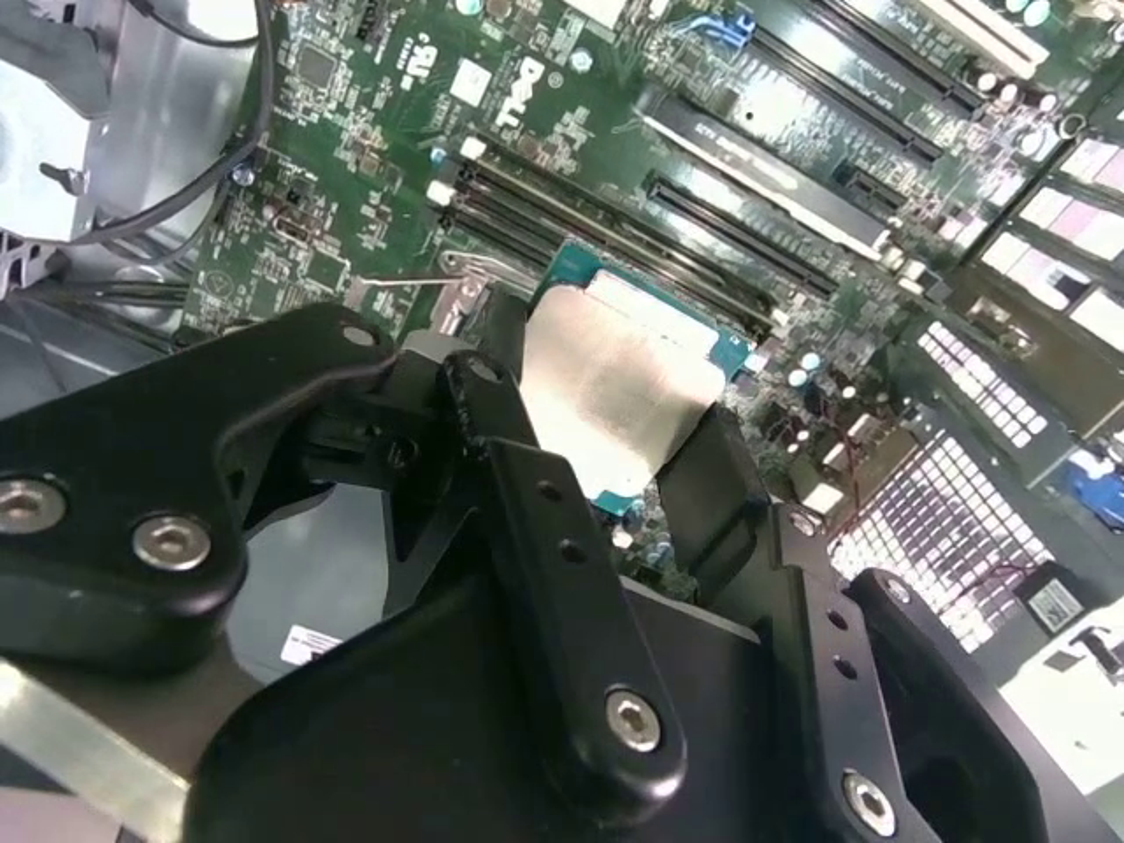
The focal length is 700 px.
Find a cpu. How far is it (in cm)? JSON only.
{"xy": [612, 394], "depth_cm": 14.4}
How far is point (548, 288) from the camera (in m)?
0.133
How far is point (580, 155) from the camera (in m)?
0.273
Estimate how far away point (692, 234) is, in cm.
28.7
